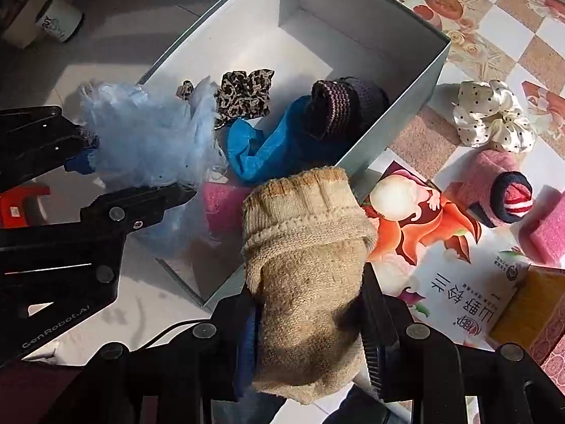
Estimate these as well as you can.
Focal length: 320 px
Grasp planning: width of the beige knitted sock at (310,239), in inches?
about 1.4 inches
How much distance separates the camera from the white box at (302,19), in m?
about 0.350 metres
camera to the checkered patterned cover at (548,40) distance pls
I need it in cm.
about 28.5 centimetres
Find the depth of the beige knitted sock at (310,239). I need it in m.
about 0.090 metres
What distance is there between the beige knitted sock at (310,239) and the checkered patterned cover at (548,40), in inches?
about 16.4 inches
